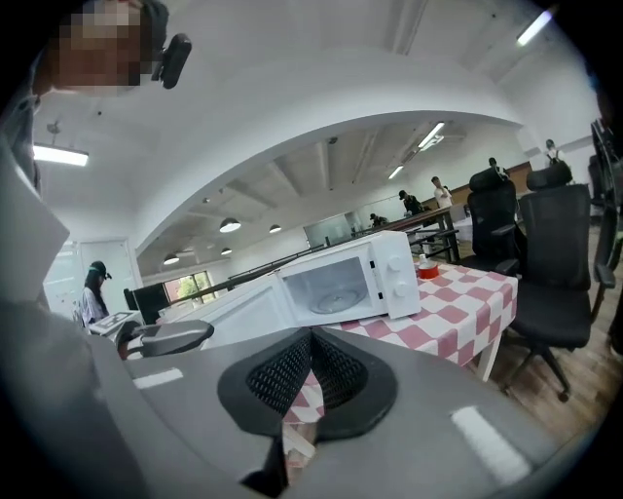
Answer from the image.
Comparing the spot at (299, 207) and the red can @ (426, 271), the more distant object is the spot at (299, 207).
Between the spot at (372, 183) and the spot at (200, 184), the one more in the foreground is the spot at (200, 184).
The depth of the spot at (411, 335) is 30.5 cm.
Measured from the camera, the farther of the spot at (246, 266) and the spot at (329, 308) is the spot at (246, 266).
